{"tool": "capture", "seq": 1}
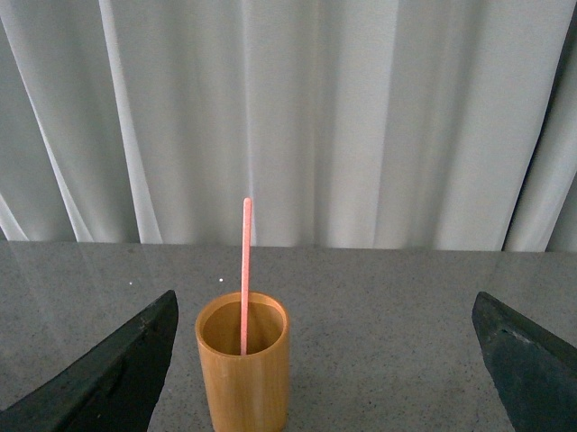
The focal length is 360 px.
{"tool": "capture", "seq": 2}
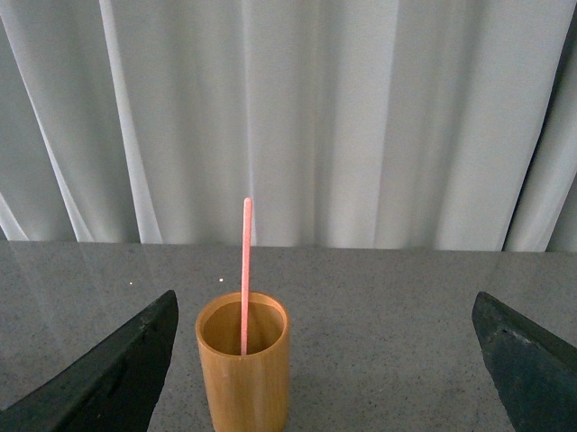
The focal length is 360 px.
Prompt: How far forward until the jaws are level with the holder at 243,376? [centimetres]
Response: 11.1 centimeters

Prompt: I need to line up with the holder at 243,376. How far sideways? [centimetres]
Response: left: 4.5 centimeters

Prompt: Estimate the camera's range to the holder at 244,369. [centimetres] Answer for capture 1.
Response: 28.6 centimeters

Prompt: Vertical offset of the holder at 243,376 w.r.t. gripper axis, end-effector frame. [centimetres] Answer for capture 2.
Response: down: 18.5 centimeters

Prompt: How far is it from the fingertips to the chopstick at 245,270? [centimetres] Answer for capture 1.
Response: 24.1 centimeters

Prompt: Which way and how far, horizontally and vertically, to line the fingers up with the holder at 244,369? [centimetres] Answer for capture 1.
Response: left: 4.4 centimeters / down: 17.7 centimeters

